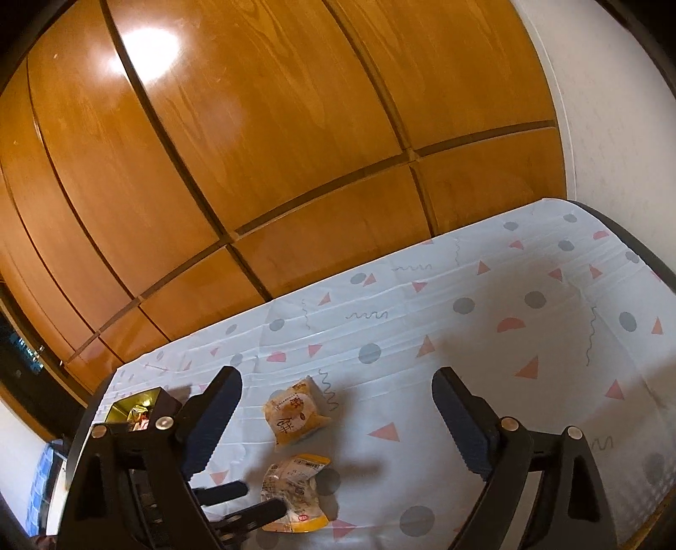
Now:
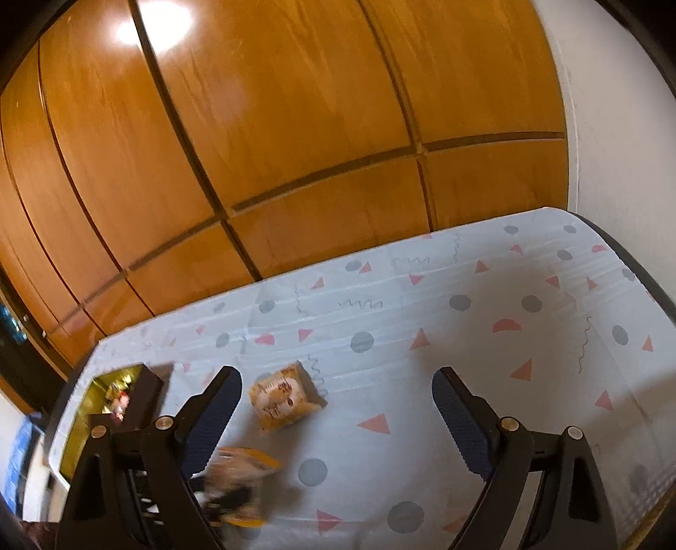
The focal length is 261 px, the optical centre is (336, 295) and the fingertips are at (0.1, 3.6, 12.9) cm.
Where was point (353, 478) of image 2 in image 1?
[366, 486]
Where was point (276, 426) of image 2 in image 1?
[290, 440]
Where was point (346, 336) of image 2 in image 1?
[354, 349]
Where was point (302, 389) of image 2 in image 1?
[313, 403]
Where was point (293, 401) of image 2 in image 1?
[305, 415]
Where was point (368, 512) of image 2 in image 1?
[381, 517]
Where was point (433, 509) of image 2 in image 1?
[444, 512]
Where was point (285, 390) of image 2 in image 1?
[297, 405]
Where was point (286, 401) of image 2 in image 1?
[298, 415]
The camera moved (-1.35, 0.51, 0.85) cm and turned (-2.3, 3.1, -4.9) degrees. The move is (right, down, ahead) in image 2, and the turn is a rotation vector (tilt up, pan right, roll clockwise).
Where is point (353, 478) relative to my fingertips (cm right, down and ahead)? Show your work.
Same point in image 1: (366, 486)
Lens distortion: noticeable, but triangulation still works here
With the camera's turn undone = (366, 486) rotated by (2.3, -3.1, 4.9) degrees = (336, 471)
Disparity in x = 336 - 353 = -17 px
Pixels from centre = 336 - 336 = 0 px
Depth = (focal length * move right - pixels from centre * move ahead) / disparity = (261 * (-1.35) - 0 * 0.85) / (-17) = (-352.35 - 0) / (-17) = -352.35 / (-17) = 20.7 cm
Right of the camera ≈ 1.7 cm
Down from the camera ≈ 17.6 cm
Offset = (right, down, depth) - fingertips = (1.7, 17.6, 20.7) - (0.1, 3.6, 12.9) = (1.6, 14.0, 7.8) cm
If I closed now, would that point be between the fingertips? no
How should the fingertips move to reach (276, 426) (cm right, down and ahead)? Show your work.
Same point in image 1: (290, 440)
Lens distortion: too large to triangulate
Estimated depth ≈ 25.2 cm
Right of the camera ≈ -6.4 cm
Down from the camera ≈ 14.1 cm
Offset = (right, down, depth) - fingertips = (-6.4, 14.1, 25.2) - (0.1, 3.6, 12.9) = (-6.5, 10.5, 12.3) cm
If I closed now, would that point be between the fingertips? no
